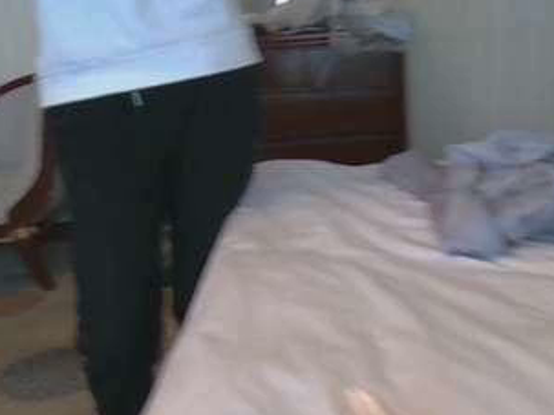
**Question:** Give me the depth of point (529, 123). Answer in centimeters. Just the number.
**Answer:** 341.5

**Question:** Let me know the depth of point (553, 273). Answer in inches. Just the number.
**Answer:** 33.1

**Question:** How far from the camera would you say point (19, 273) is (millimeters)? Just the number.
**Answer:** 3113

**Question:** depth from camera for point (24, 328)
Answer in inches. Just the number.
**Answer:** 98.2

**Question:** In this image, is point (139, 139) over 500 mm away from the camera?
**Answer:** Yep

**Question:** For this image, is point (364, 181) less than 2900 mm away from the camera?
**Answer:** Yep

